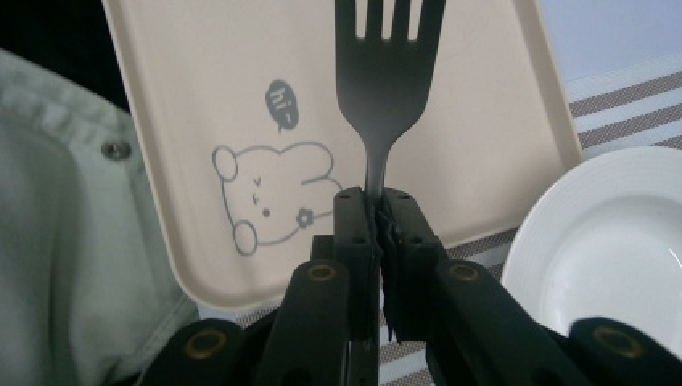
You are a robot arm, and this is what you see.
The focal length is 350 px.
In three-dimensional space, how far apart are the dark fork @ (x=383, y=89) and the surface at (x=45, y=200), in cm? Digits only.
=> 24.4
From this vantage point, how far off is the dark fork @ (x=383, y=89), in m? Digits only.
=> 0.097
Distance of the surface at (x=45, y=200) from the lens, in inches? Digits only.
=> 8.9
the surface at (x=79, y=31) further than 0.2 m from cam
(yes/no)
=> yes
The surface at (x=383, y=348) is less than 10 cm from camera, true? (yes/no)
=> no
